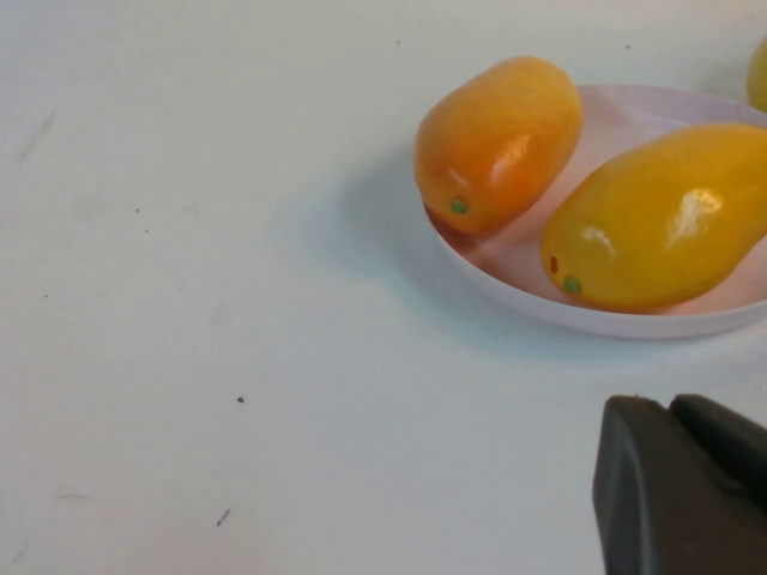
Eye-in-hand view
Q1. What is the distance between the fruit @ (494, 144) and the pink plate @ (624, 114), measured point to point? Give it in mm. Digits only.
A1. 135

